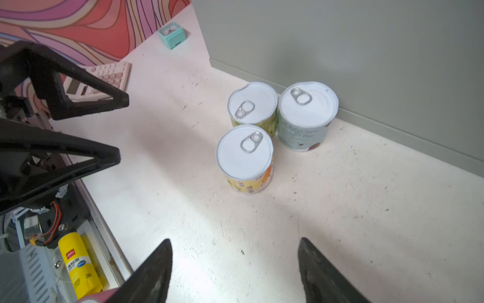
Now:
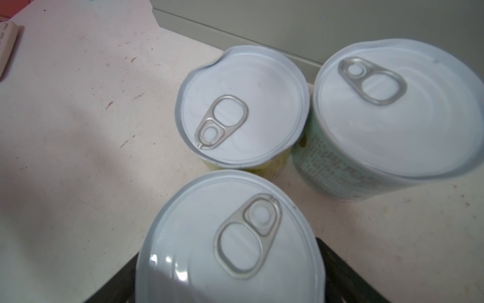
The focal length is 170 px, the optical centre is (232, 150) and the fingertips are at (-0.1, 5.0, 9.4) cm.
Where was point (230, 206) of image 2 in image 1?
[246, 135]
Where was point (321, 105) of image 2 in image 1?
[281, 104]
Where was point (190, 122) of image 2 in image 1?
[232, 110]
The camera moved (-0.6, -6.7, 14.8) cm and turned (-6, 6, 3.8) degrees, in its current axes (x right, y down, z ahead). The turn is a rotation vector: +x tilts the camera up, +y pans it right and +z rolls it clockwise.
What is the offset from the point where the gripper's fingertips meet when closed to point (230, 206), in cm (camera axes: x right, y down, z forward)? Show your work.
Match in image 1: (246, 135)
Lens distortion: small
With the camera's turn undone = (246, 135) rotated by (6, -6, -3.8) degrees = (227, 117)
Parallax in y = 117 - 206 = -89 px
Pixels from centre = 117 - 150 = -33 px
Depth = (focal length * move down - pixels from centre * move ahead) / parallax = (170 * (-6.7) - (-33) * 14.8) / (-89) = (-1139 - (-488.4)) / (-89) = -650.6 / (-89) = 7.3 cm
Right of the camera = (x - centre x) * depth / focal length = (230 - 232) * 7.3 / 170 = -0.1 cm
Down from the camera = (y - centre y) * depth / focal length = (206 - 150) * 7.3 / 170 = 2.4 cm
From the fingertips = (right, down, depth) - fingertips = (-0.1, 2.4, 7.3) - (-0.1, 5.0, 9.4) = (0.0, -2.6, -2.1) cm
Between the fingers? no
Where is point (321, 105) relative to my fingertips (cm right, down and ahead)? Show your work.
Match in image 1: (281, 104)
Lens distortion: small
With the camera's turn undone = (281, 104) rotated by (6, -6, -3.8) degrees = (260, 83)
Parallax in x = 260 - 321 = -61 px
Pixels from centre = 260 - 232 = 28 px
Depth = (focal length * move right - pixels from centre * move ahead) / parallax = (170 * (-0.6) - 28 * 14.8) / (-61) = (-102 - 414.4) / (-61) = -516.4 / (-61) = 8.5 cm
Right of the camera ≈ 4.5 cm
Down from the camera ≈ -2.1 cm
From the fingertips = (right, down, depth) - fingertips = (4.5, -2.1, 8.5) - (-0.1, 5.0, 9.4) = (4.6, -7.1, -0.9) cm
Between the fingers? no
